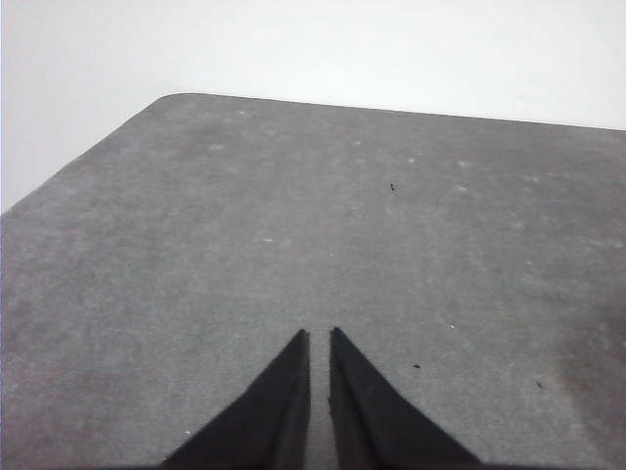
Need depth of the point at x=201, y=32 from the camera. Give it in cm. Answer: roughly 66.6 centimeters
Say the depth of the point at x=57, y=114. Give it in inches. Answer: roughly 28.9 inches
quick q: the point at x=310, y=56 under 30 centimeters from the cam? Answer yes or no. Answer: no
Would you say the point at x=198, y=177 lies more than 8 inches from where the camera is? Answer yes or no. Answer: yes
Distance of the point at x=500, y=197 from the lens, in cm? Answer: roughly 48.0 centimeters
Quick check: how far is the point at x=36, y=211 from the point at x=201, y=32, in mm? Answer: roughly 397 millimeters
